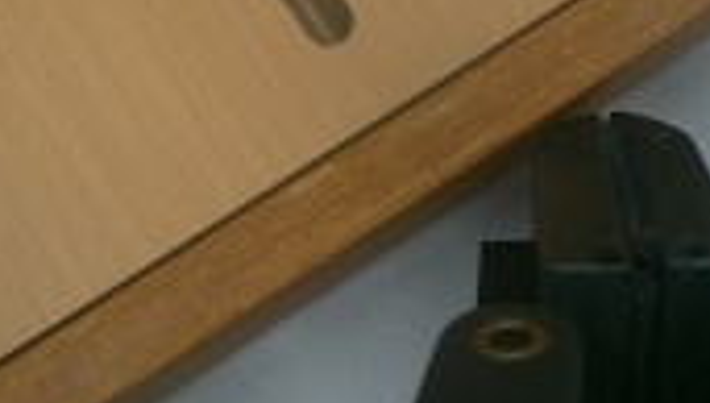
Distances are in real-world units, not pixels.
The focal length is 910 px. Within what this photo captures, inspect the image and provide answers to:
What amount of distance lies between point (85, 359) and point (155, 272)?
0.011 m

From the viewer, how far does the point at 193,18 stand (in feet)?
0.349

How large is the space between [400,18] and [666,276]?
1.86 inches

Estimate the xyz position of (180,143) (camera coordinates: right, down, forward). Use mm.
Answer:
(-19, -7, 104)

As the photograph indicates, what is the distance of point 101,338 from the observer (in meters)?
0.100

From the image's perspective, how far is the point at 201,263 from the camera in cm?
10.1

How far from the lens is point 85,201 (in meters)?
0.104

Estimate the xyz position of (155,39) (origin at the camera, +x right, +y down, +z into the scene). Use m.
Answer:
(-0.022, -0.019, 0.107)

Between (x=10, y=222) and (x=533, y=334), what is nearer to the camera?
(x=533, y=334)

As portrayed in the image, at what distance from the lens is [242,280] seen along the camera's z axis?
0.328ft

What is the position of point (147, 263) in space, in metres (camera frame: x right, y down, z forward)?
(-0.021, 0.006, 0.101)

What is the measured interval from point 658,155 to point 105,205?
0.059 metres

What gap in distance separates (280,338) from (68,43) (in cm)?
4.2

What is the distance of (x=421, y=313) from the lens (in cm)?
11.2

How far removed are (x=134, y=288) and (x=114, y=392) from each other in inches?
0.41

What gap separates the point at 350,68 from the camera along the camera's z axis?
0.103 meters

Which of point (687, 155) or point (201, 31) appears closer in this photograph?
point (687, 155)

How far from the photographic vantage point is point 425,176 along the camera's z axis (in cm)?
9.8

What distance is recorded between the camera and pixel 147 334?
0.327 ft
